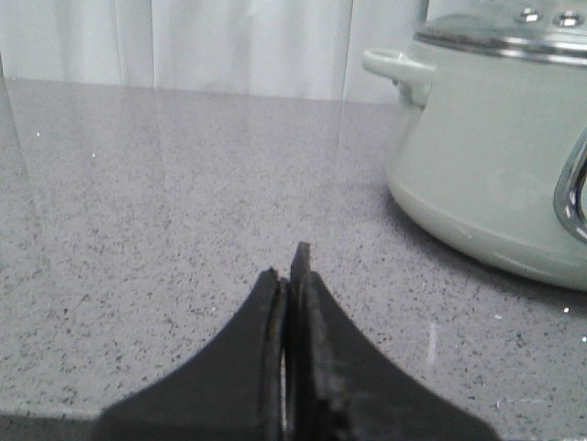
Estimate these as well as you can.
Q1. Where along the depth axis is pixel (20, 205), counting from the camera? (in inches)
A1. 13.6 in

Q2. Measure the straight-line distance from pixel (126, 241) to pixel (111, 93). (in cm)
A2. 47.7 cm

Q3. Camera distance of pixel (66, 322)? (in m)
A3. 0.229 m

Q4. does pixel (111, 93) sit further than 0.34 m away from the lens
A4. Yes

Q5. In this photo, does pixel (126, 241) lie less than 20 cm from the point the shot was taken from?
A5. No

